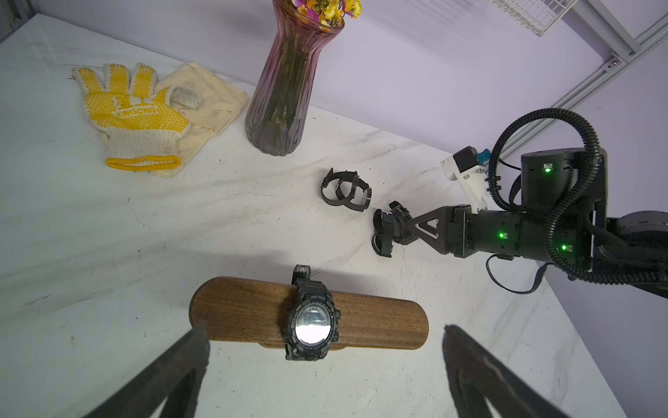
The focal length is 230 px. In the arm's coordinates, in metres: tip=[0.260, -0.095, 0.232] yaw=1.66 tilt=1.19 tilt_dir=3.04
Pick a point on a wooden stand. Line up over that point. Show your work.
Wooden stand: at (242, 307)
Where the gripper would land: (242, 382)
Offset right in the image ≈ -0.023 m
Offset up in the image ≈ 0.045 m
Image right, in the arm's axes = (cos(yaw), sin(yaw)) = (cos(1.66), sin(1.66)) = (-0.089, 0.996)
Image up, in the arm's axes = (-sin(yaw), cos(yaw)) = (-0.996, -0.089)
Move = offset right · image right + offset up · image up = -0.023 · (-0.089, 0.996) + 0.045 · (-0.996, -0.089) = (-0.043, -0.027) m
Goal = tip + move = (0.260, -0.095) + (-0.043, -0.027) = (0.217, -0.122) m
Length of the move = √((-0.043)² + (-0.027)²) = 0.051 m
Lined up before the move (within 0.02 m)? 0.051 ≥ 0.02, so no
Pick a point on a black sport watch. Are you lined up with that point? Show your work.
Black sport watch: at (311, 319)
Where the gripper would land: (242, 382)
Offset right in the image ≈ 0.038 m
Offset up in the image ≈ 0.038 m
Image right, in the arm's axes = (cos(yaw), sin(yaw)) = (cos(1.66), sin(1.66)) = (-0.089, 0.996)
Image up, in the arm's axes = (-sin(yaw), cos(yaw)) = (-0.996, -0.089)
Move = offset right · image right + offset up · image up = 0.038 · (-0.089, 0.996) + 0.038 · (-0.996, -0.089) = (-0.041, 0.034) m
Goal = tip + move = (0.260, -0.095) + (-0.041, 0.034) = (0.219, -0.061) m
Length of the move = √((-0.041)² + 0.034²) = 0.053 m
Lined up (within 0.02 m)? 0.053 ≥ 0.02, so no
